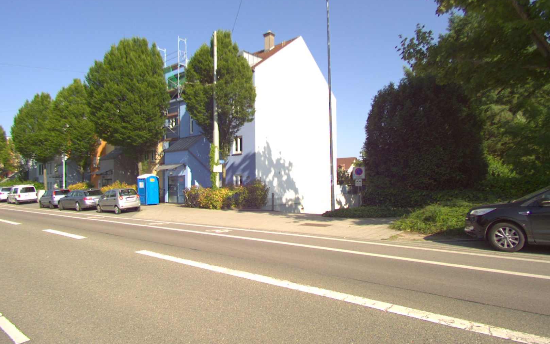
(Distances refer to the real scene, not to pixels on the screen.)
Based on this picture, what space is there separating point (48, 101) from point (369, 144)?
41.3 metres

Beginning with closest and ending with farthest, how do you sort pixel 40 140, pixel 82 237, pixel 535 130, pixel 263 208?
pixel 82 237 → pixel 535 130 → pixel 263 208 → pixel 40 140

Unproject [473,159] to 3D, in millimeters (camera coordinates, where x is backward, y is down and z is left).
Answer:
(-14889, -491, -8385)

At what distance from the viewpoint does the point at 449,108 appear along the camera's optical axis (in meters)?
14.6

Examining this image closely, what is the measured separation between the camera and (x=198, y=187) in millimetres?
24749

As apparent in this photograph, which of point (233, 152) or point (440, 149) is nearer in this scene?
point (440, 149)

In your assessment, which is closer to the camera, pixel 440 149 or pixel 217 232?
pixel 217 232

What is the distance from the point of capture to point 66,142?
107 feet

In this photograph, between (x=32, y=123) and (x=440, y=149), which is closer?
(x=440, y=149)

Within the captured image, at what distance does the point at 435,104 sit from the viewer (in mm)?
14885

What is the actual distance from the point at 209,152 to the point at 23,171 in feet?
117

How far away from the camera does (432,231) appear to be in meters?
10.6

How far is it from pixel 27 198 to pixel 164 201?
17.2 metres

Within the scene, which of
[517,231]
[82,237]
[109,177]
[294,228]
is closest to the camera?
[517,231]

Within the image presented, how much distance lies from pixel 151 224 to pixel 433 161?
1233 centimetres

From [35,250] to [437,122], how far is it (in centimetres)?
1440

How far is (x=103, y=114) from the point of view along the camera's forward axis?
25.0 m

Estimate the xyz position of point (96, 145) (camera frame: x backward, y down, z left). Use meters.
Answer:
(-38.87, -3.07, 21.03)

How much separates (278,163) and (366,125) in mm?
9163

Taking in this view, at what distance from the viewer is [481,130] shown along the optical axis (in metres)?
15.7

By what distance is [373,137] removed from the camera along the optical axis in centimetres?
1576

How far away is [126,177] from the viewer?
105 feet

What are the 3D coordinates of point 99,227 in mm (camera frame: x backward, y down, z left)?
(-12682, 2058, 6744)
